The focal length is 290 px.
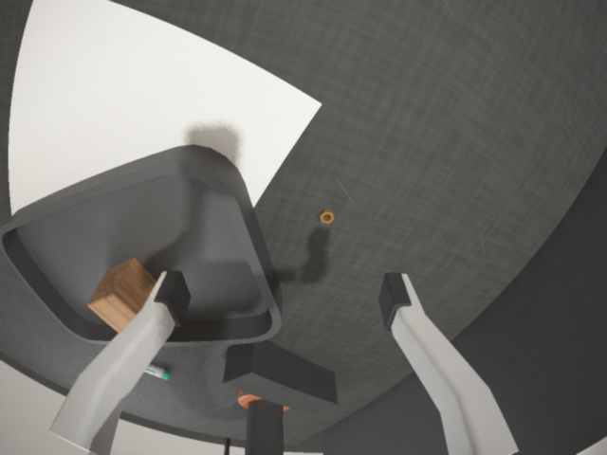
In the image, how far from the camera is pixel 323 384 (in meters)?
0.34

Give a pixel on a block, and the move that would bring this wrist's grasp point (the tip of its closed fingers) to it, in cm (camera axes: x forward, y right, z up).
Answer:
(280,376), offset (16.2, -1.6, -13.9)

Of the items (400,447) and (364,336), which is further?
(400,447)

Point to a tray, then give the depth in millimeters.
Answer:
(157,241), 223 millimeters

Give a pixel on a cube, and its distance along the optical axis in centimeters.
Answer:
(121,293), 20.2 centimeters

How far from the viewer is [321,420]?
20.47 inches

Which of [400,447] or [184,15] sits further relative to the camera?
[400,447]

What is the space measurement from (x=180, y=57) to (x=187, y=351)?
337 millimetres

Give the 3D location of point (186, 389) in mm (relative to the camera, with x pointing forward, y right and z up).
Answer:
(415, -203, -281)

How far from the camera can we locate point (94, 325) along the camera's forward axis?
0.30 m

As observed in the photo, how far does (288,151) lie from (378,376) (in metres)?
0.37

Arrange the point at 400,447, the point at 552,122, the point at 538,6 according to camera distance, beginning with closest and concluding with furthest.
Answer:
1. the point at 538,6
2. the point at 552,122
3. the point at 400,447

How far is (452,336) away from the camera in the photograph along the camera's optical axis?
0.34 meters

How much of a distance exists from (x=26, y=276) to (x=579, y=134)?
599mm

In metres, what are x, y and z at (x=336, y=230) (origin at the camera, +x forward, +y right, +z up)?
(0.226, 0.026, -0.003)

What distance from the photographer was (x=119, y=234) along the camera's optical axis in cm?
21.7

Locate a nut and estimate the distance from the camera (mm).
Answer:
[326,219], 216 mm

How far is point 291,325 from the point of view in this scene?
298 mm

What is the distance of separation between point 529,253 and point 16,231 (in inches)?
22.95

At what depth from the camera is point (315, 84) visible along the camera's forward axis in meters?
0.16

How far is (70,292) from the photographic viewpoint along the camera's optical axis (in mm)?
265
